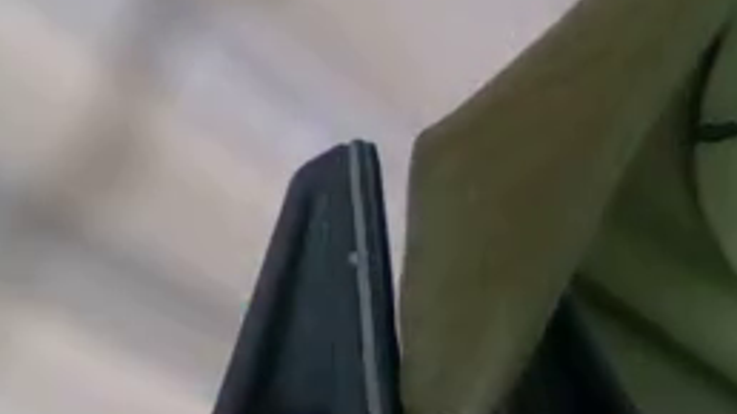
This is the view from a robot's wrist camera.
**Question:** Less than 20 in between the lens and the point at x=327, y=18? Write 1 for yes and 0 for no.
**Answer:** 0

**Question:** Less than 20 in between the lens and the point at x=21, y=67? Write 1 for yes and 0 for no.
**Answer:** 0

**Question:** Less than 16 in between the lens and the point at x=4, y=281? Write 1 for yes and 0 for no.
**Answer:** 0

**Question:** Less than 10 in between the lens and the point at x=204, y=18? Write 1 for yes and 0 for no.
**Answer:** 0

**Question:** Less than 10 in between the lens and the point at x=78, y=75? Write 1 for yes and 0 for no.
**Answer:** 0

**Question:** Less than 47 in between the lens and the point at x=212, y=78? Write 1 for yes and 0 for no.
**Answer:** 1

